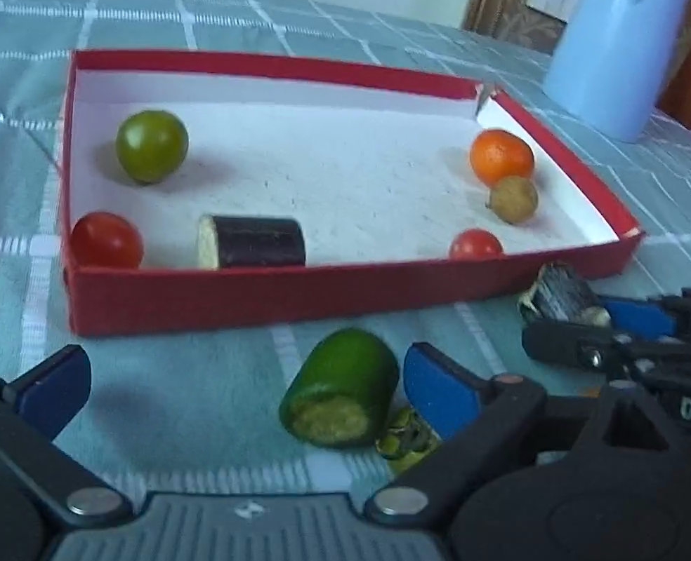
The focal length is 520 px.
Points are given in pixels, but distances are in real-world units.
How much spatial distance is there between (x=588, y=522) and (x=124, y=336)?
0.509 ft

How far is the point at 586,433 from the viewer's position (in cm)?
8.0

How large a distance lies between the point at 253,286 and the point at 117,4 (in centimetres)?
41.3

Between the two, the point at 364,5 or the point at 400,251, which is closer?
the point at 400,251

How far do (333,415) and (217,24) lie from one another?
412 millimetres

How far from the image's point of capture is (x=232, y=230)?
0.17 meters

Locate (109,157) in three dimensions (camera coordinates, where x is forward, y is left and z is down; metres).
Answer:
(0.237, 0.116, -0.061)

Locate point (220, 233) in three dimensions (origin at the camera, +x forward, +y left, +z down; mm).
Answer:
(170, 41, -15)

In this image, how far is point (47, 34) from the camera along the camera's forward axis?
0.33m

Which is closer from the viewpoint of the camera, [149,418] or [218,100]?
[149,418]

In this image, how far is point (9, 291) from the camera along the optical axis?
0.534 ft

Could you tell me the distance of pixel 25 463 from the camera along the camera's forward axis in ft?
0.21

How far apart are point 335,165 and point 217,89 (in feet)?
0.30

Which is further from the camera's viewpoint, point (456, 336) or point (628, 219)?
point (628, 219)

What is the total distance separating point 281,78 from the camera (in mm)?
319

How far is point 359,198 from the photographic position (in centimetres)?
27.5

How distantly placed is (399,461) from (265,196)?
144 mm

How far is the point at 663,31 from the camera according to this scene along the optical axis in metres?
0.48

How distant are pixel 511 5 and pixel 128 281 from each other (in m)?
1.11

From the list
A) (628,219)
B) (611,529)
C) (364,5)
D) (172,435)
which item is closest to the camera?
(611,529)

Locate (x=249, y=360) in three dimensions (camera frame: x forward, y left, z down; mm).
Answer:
(181, 33, 28)

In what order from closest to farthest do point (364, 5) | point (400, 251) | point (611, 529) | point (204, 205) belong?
1. point (611, 529)
2. point (204, 205)
3. point (400, 251)
4. point (364, 5)

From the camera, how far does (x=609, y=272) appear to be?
0.969ft
